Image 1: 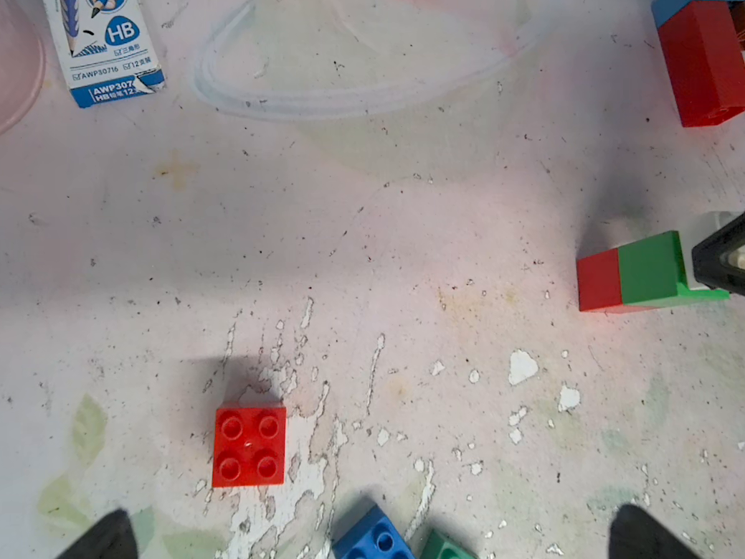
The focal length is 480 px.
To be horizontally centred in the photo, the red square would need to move right.
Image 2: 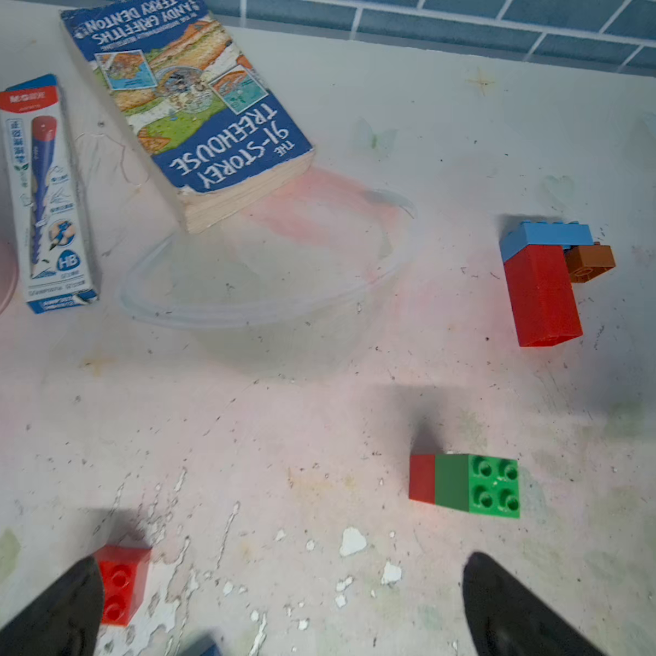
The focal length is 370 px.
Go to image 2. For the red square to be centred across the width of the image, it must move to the right.
